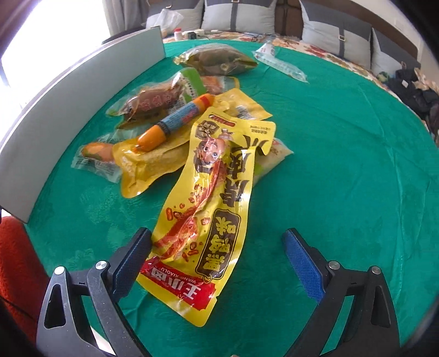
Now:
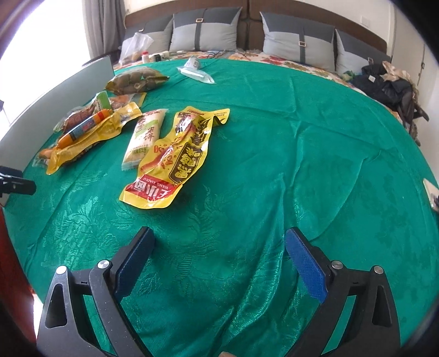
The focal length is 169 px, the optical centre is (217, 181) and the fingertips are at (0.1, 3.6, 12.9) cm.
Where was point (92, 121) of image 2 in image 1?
[196, 109]
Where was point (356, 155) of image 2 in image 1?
[421, 185]
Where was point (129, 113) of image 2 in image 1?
[244, 105]
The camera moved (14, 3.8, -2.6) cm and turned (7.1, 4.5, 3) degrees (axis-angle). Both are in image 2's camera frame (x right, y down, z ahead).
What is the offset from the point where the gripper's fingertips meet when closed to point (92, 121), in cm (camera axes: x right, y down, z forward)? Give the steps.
Match in image 1: (196, 109)
Lens distortion: too large to triangulate
Depth by eye ≈ 18.1 cm
Right of the camera ≈ -17.7 cm
Down from the camera ≈ -8.5 cm
From the fingertips = (right, down, depth) − fingertips = (-17.7, -8.5, 18.1) − (0.1, 3.6, 12.9) = (-17.8, -12.1, 5.2) cm
If I closed now, would that point be between the fingertips? no
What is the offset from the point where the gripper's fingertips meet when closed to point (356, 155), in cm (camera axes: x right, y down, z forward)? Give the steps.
Match in image 1: (421, 185)
Lens distortion: significant, but it mostly cancels in the depth
With the camera's turn undone = (421, 185) rotated by (-7.1, -4.5, -3) degrees = (393, 195)
Parallax in y = 195 − 155 = 40 px
Pixels from centre = 195 − 181 = 14 px
Depth = (focal length × move down − pixels from centre × move ahead) ÷ parallax = (169 × 3.8 − 14 × (-2.6)) ÷ 40 = (642.2 − (-36.4)) ÷ 40 = 678.6 ÷ 40 = 17.0 cm
Right of the camera ≈ 18.8 cm
Down from the camera ≈ -3.5 cm
From the fingertips = (right, down, depth) − fingertips = (18.8, -3.5, 17.0) − (0.1, 3.6, 12.9) = (18.7, -7.1, 4.1) cm
If I closed now, would that point be between the fingertips? no
